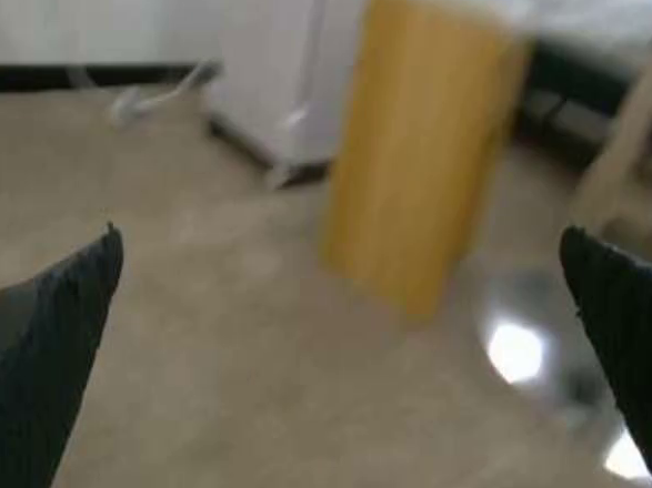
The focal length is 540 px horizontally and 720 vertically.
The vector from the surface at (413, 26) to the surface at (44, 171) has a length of 0.749 m.
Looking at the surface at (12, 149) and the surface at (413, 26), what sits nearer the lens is the surface at (413, 26).
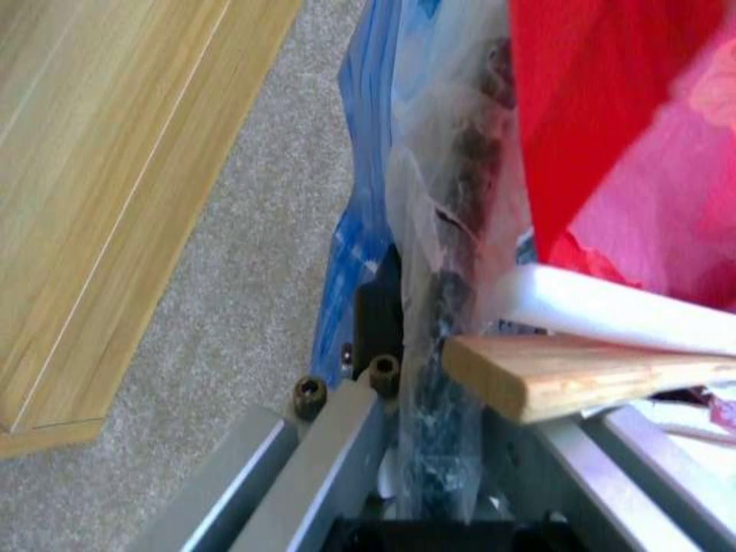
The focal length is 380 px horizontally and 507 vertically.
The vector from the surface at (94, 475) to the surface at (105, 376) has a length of 0.077 m.
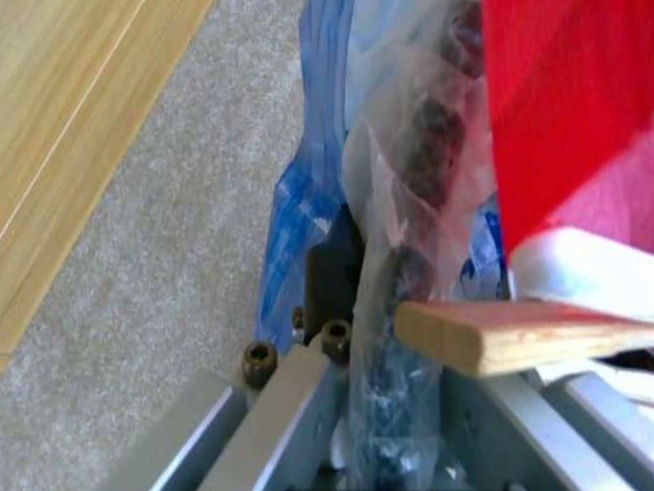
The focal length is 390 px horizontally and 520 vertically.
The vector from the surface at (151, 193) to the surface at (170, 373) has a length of 0.148 m.
